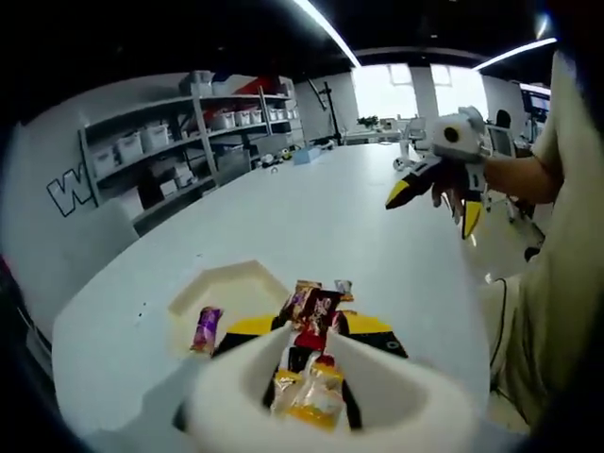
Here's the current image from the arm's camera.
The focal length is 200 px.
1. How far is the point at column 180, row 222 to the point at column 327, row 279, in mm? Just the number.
746
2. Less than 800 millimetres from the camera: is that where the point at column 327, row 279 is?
Yes
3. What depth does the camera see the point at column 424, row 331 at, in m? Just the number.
0.192
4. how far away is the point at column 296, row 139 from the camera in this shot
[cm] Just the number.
449.9
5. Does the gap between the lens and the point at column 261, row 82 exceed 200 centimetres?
Yes
